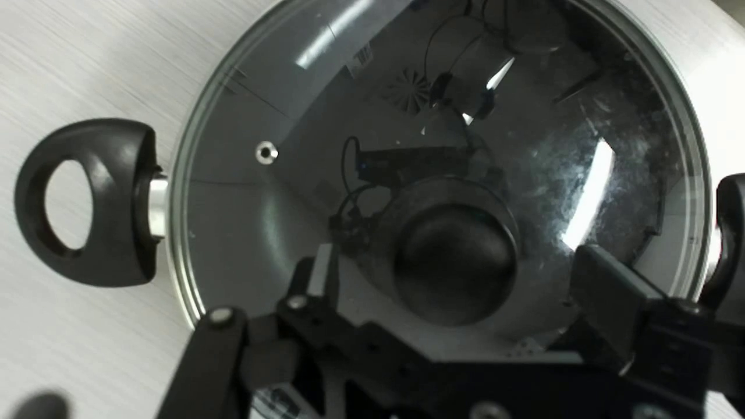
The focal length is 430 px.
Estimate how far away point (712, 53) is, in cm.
28.9
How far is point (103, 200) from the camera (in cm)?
22.1
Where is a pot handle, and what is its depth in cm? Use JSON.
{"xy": [109, 144], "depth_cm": 21.6}
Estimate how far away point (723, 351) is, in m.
0.111
